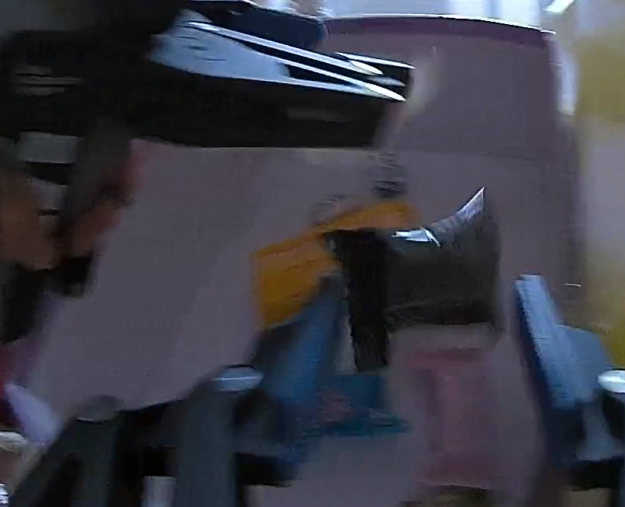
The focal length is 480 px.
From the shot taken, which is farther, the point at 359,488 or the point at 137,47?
the point at 359,488

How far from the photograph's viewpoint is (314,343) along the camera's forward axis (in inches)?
3.85

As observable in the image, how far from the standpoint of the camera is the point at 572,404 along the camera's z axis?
0.070 m

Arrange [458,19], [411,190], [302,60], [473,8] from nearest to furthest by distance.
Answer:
[302,60]
[458,19]
[411,190]
[473,8]

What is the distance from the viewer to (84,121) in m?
0.108

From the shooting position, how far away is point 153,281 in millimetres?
328

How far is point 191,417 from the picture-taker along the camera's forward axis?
0.254ft

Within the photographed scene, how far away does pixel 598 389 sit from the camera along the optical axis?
0.072 meters

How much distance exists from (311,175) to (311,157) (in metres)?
0.022

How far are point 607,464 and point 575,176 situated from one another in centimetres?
15.5

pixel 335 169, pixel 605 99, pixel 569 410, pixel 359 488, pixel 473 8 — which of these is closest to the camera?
pixel 569 410

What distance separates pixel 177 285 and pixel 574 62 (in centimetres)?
30.3

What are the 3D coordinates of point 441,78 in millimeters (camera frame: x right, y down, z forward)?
(92, -127, 324)

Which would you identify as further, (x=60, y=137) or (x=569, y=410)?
(x=60, y=137)

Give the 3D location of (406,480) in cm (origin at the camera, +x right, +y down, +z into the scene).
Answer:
(4.3, 12.2, 23.2)

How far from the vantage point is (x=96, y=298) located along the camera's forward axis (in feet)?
0.945

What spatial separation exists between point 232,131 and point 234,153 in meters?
0.273

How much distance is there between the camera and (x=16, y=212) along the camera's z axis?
0.453 feet

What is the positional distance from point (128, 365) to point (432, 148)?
0.284 meters

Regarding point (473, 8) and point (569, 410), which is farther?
point (473, 8)

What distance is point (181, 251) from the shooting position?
1.145 ft

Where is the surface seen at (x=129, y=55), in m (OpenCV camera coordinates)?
(-0.047, -0.045, 0.103)

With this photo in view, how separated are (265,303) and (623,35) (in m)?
0.274
